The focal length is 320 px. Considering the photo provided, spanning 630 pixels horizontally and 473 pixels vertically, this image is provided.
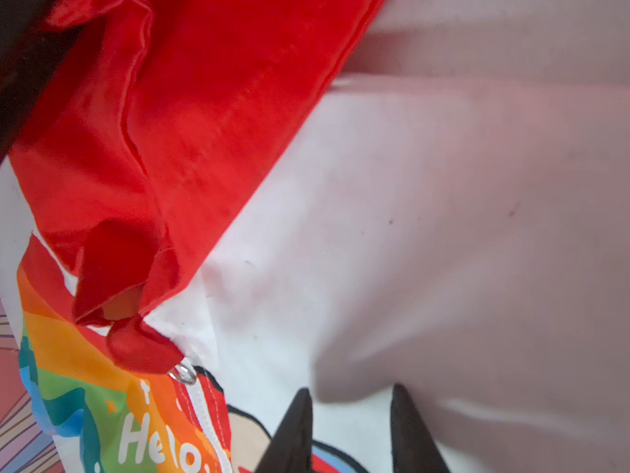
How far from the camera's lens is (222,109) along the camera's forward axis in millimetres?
92

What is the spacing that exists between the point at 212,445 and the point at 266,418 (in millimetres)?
80

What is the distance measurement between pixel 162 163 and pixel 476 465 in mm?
134

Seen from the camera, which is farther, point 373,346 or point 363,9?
point 373,346

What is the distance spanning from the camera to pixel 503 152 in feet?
0.218

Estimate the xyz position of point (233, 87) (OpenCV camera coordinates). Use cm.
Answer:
(-2.1, -3.8, 8.9)

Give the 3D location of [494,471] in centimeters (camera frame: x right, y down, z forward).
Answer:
(5.6, 6.8, 9.4)

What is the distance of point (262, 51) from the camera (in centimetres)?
8.3

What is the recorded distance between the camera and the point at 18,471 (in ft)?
2.063

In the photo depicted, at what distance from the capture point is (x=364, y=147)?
8.1 cm

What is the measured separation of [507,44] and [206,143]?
0.271ft

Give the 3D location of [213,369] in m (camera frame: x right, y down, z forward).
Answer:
(-0.051, 0.064, 0.176)

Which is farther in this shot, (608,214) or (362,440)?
(362,440)

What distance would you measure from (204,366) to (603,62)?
197 millimetres

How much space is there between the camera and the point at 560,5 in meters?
0.056

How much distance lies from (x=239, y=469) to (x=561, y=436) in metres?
0.167

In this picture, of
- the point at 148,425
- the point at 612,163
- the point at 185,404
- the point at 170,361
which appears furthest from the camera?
the point at 148,425

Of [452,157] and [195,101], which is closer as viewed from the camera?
[452,157]

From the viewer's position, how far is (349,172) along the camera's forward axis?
0.086 metres

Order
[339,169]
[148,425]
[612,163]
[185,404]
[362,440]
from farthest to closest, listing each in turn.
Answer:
1. [148,425]
2. [185,404]
3. [362,440]
4. [339,169]
5. [612,163]

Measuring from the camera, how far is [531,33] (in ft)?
0.196

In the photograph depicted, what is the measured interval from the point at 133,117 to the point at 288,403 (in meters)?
0.117

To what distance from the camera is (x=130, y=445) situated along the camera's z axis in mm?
267
